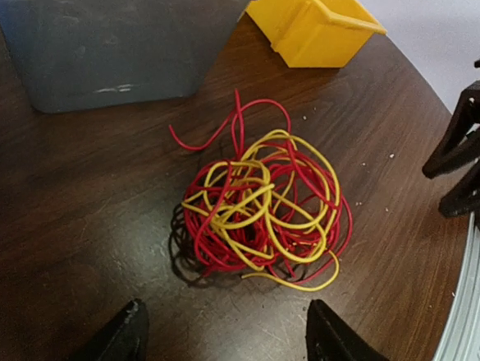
Moving sideways at a steady speed, the yellow bin at column 313, row 21 would exit the picture quickest by heading which way, left or right?
Options: left | right

right

Pulling the yellow bin at column 313, row 21 to centre it in the picture: is the leading edge its left or right side?
Options: left | right

left

